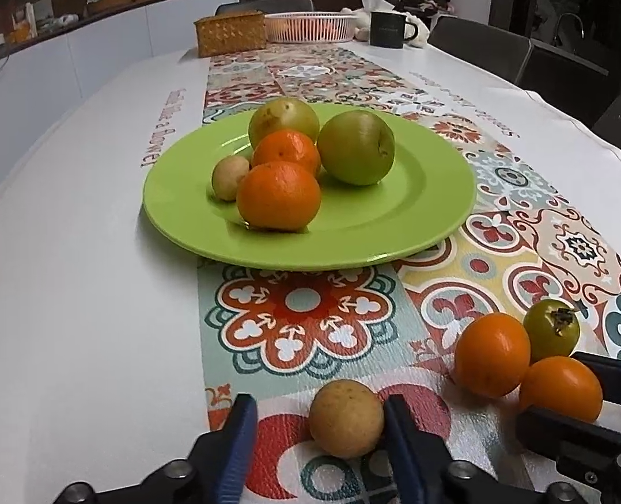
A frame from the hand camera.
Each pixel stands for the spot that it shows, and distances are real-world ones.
A straight line from pixel 180,57 to pixel 412,458 would be 38.4 inches long.
Of pixel 180,57 and pixel 412,458, the more distant from the viewpoint is pixel 180,57.
In this image, the depth of pixel 355,338 is roughly 5.8 inches.
Measured in 3D, the distance from pixel 78,180 to pixel 280,354 is 10.9 inches.
